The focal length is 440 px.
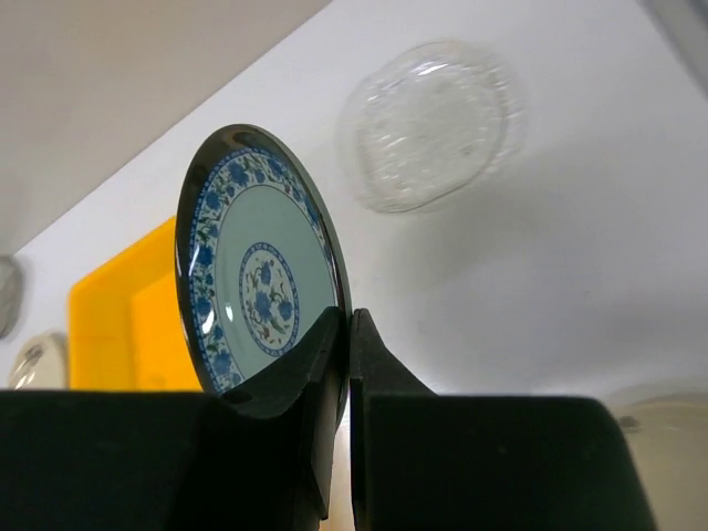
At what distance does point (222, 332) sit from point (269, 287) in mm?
28

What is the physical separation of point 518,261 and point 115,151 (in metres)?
0.536

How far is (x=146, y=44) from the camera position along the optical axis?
0.448 metres

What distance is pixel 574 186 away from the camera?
304 mm

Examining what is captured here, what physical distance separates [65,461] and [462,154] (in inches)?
13.77

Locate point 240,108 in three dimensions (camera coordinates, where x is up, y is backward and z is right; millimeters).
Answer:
(178, -502, -143)

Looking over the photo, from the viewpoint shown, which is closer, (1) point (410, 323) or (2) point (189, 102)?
(1) point (410, 323)

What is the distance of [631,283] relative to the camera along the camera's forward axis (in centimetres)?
27.5

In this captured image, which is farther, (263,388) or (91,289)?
(91,289)

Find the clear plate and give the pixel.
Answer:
[431,124]

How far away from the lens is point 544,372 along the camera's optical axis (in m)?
0.290

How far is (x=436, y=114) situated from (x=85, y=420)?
37.2 cm

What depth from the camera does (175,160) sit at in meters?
0.546

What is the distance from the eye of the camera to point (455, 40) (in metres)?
0.373

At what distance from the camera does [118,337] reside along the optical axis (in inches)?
20.11

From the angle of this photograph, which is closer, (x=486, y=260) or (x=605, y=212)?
(x=605, y=212)

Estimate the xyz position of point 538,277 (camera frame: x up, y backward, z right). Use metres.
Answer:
(-0.010, -0.304, 0.122)

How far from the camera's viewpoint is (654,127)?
28.6 cm
